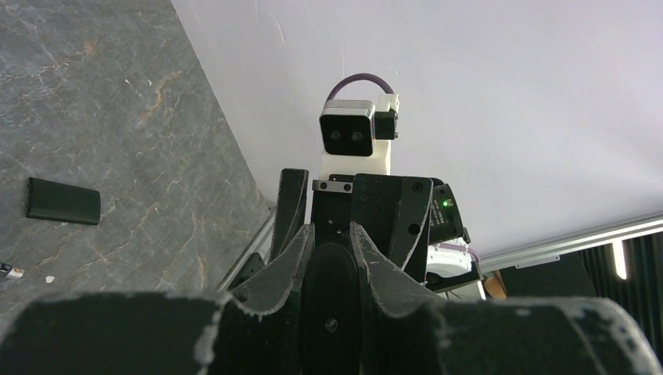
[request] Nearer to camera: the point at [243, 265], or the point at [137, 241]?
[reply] The point at [137, 241].
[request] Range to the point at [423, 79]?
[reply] Roughly 0.700 m.
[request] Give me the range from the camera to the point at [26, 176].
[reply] Roughly 0.311 m.
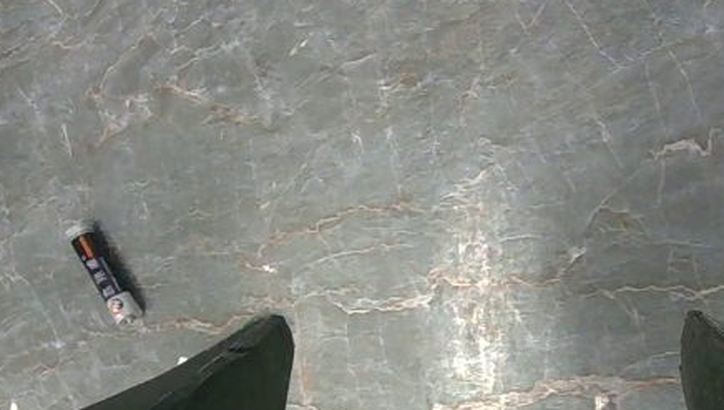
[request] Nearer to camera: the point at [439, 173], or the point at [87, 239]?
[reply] The point at [439, 173].
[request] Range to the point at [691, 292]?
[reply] Roughly 0.190 m.
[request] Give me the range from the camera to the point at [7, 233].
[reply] Roughly 0.330 m.
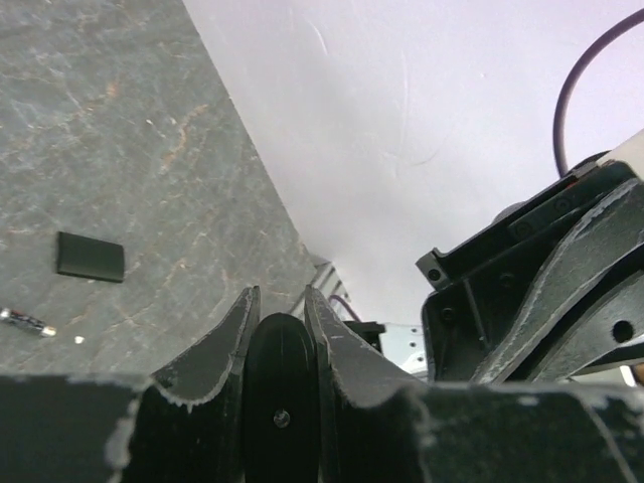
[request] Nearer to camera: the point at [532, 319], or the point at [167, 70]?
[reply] The point at [532, 319].
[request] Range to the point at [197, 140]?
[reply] Roughly 0.600 m.
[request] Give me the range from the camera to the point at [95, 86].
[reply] Roughly 0.461 m.
